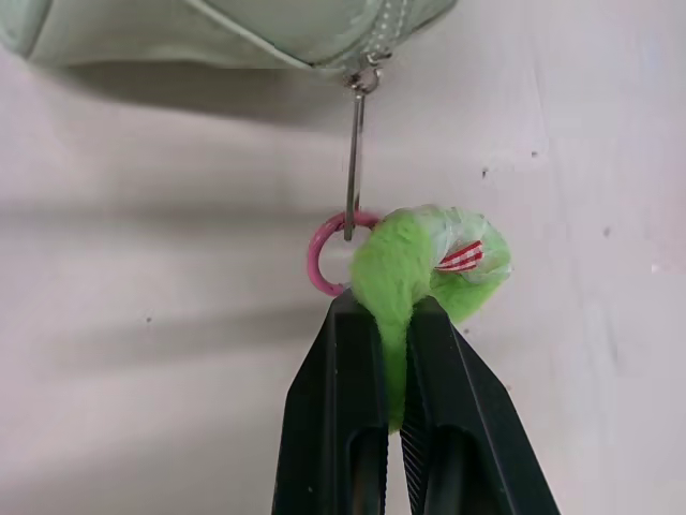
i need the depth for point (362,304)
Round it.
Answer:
3 inches
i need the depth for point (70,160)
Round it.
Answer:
5 inches
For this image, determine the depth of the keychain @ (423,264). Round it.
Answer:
3 inches
